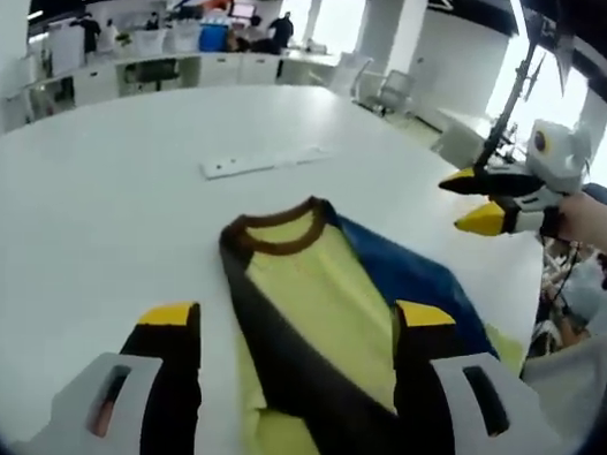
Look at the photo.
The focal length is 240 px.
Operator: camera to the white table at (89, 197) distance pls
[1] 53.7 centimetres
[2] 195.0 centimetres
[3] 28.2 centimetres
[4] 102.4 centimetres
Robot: [3] 28.2 centimetres
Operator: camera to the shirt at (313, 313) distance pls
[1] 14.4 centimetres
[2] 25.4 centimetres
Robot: [2] 25.4 centimetres
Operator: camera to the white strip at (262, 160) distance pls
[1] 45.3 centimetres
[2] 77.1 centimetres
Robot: [1] 45.3 centimetres
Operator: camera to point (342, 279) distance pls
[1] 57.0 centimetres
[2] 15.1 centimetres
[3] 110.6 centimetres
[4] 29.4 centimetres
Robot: [4] 29.4 centimetres
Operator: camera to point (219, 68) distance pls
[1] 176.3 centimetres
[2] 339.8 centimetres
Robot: [1] 176.3 centimetres
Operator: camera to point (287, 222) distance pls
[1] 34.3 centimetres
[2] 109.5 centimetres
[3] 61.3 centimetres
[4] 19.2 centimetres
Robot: [1] 34.3 centimetres
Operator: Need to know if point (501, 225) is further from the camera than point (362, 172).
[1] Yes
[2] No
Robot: [2] No
